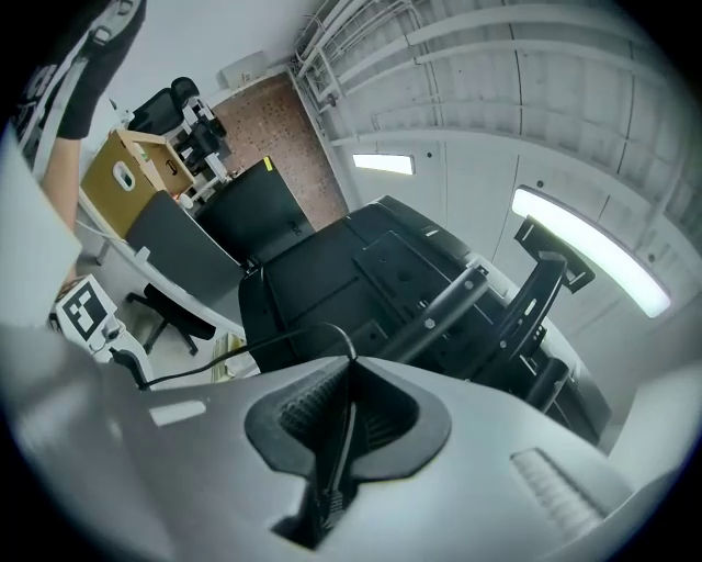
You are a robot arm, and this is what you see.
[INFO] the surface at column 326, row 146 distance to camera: 2.6 meters
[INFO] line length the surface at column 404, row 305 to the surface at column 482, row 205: 1.7 meters
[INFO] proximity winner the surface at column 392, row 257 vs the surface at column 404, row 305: the surface at column 404, row 305
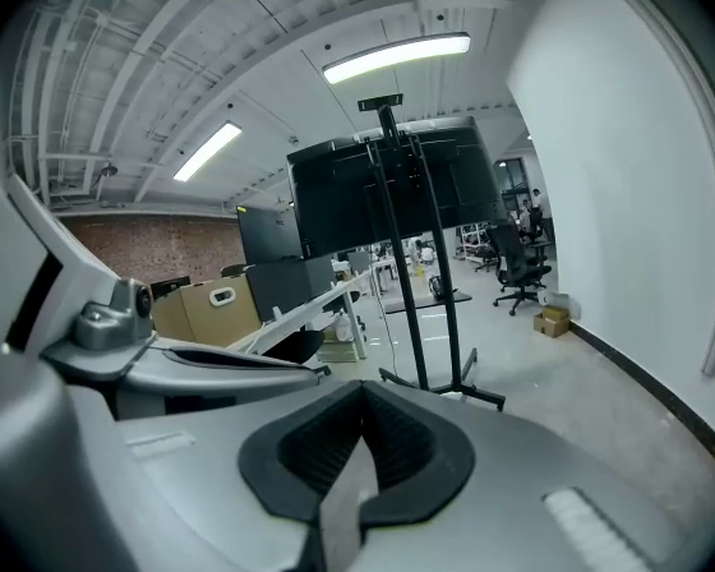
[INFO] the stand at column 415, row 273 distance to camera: 4.6 meters
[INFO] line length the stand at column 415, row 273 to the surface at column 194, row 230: 4.8 meters
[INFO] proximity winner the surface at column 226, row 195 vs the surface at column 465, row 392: the surface at column 465, row 392
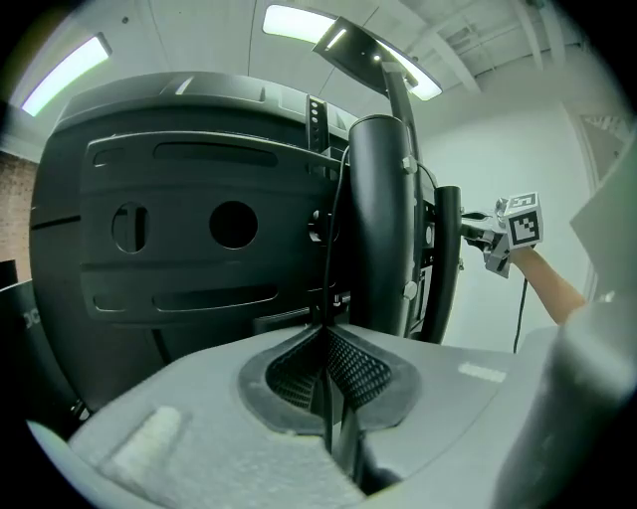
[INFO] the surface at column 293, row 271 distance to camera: 0.1 meters
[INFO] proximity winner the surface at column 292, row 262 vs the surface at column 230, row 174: the surface at column 230, row 174
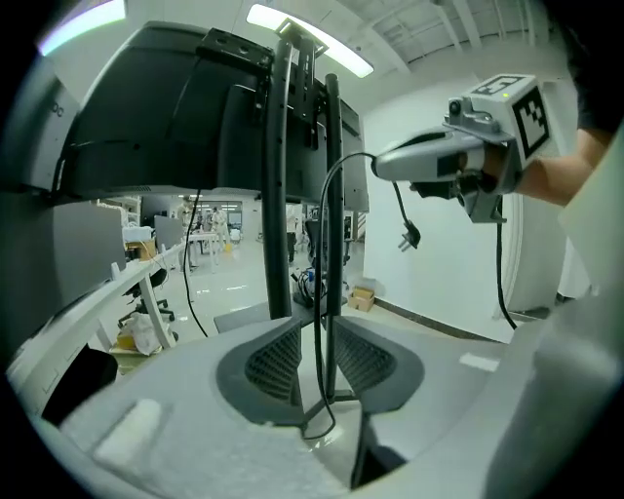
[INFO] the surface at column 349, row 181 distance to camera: 0.6 meters
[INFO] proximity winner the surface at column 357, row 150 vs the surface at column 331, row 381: the surface at column 331, row 381
